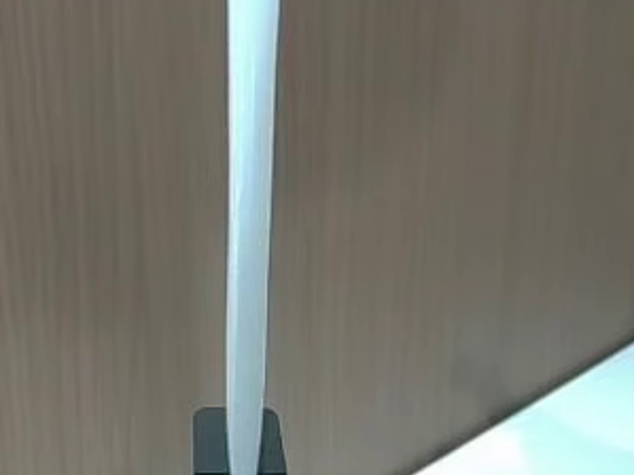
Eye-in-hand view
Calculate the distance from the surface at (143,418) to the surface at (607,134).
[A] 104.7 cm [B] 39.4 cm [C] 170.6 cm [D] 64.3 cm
B
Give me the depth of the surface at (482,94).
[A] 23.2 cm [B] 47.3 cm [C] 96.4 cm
B
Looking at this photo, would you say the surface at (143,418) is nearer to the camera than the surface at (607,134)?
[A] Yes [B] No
A
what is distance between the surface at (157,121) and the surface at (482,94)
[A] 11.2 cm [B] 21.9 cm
B
